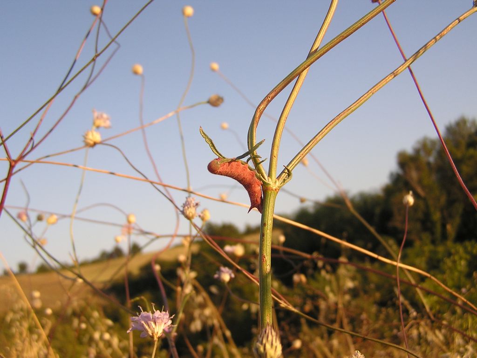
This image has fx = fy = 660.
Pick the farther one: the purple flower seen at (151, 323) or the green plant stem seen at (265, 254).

The purple flower.

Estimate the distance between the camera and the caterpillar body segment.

About 34.6 centimeters.

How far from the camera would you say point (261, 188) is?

About 35.6 centimeters.

